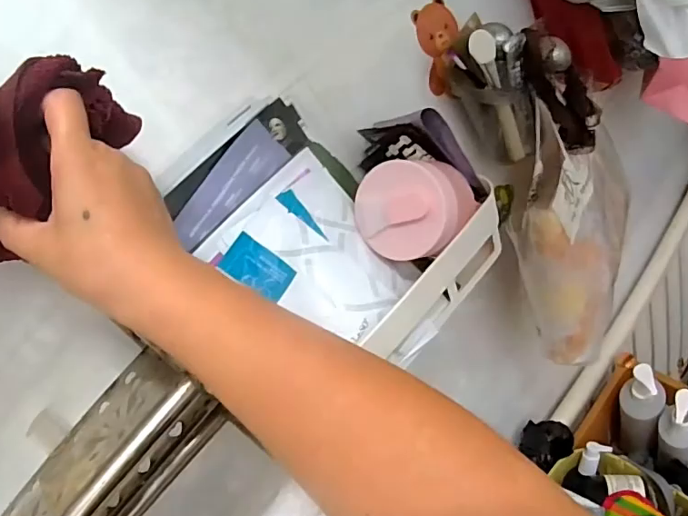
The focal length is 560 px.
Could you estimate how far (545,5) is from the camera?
23.17 inches

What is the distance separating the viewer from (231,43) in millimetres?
403

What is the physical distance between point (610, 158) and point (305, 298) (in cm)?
48.4

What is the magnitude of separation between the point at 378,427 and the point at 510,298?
0.504 metres

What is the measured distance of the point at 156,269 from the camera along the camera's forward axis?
8.92 inches

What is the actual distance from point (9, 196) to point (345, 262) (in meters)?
0.250

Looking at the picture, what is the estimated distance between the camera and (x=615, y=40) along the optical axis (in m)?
0.601

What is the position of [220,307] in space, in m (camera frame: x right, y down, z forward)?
(-0.050, 0.020, 0.225)

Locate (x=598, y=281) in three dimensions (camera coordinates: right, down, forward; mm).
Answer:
(282, 16, 577)

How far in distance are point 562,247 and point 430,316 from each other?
0.173 metres

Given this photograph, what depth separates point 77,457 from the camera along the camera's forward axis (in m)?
0.330

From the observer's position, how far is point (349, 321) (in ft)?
1.337

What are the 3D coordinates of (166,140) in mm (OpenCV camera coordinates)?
(-126, -89, 387)

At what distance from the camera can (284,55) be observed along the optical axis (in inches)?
17.06

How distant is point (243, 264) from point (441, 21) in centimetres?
33.1

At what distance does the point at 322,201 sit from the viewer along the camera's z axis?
42.6 cm

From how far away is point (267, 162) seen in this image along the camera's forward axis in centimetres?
42.4
